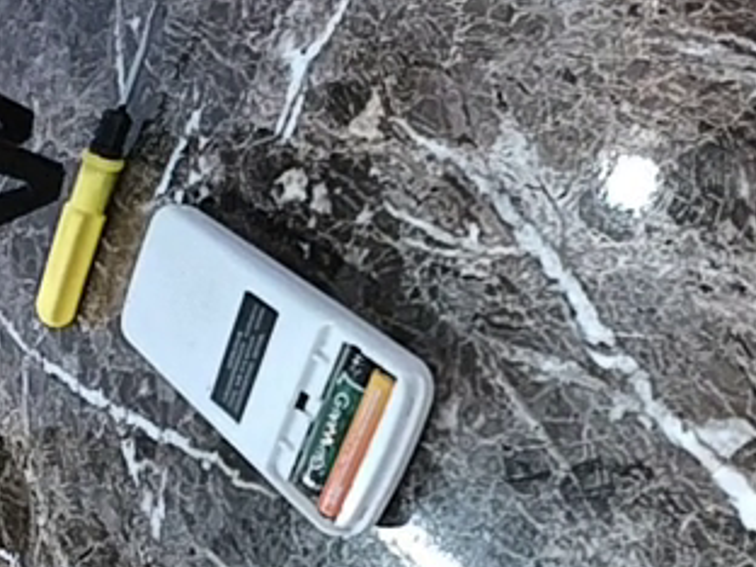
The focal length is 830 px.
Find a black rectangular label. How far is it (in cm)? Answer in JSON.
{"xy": [253, 323], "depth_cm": 24.4}
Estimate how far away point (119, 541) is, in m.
0.329
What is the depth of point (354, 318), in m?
0.227
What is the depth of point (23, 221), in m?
0.409
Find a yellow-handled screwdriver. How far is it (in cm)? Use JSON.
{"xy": [102, 163], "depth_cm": 32.7}
